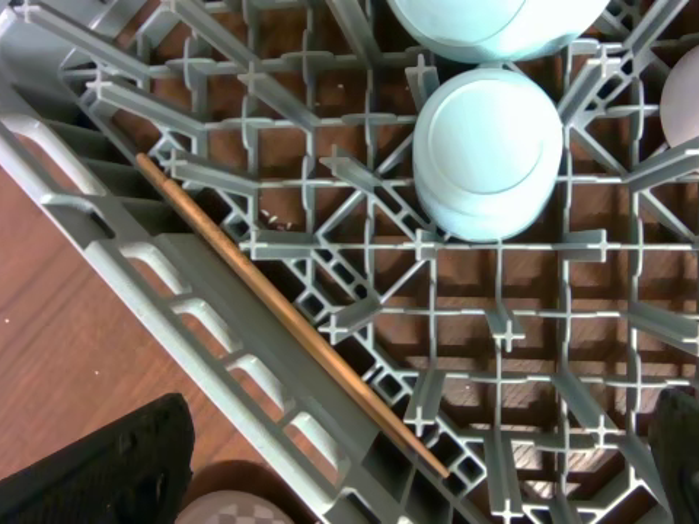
How much must you move, and which ways, to put your fingers on the white cup @ <488, 143>? (in millimeters) Use a full sentence.
In gripper coordinates, the offset from the fingertips to the white cup @ <488, 143> is 29 mm to the right, 37 mm up and 109 mm forward.

